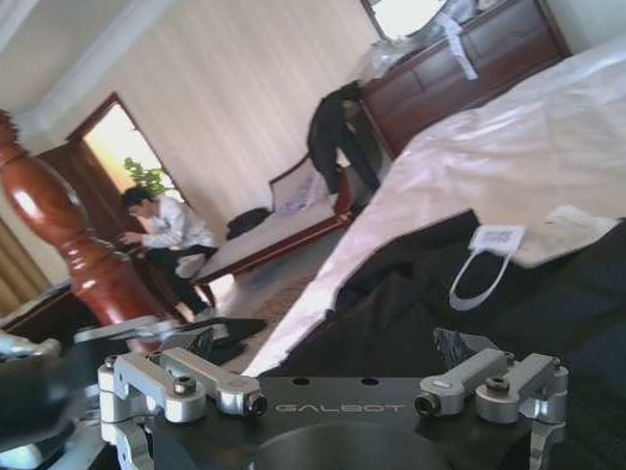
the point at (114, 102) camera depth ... 4.38 m.
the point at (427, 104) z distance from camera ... 2.90 m.
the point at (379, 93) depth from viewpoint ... 2.99 m.
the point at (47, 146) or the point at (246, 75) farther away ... The point at (47, 146).
